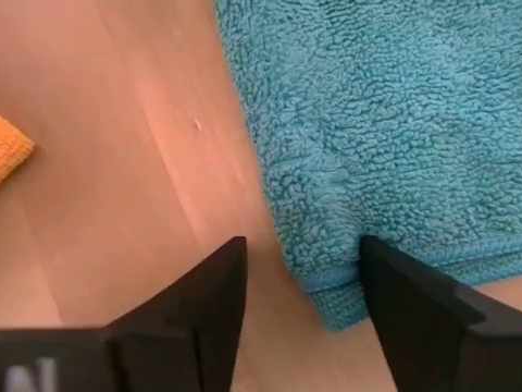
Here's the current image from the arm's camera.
- How far must I translate sideways so my jaws align with the teal towel seen at (432, 108) (cm)? Count left as positive.
= -3.9
- Along the gripper's pointing direction, would the teal towel seen at (432, 108) lie beyond a 4 centimetres advance? Write 1 for yes and 0 for no.
= 0
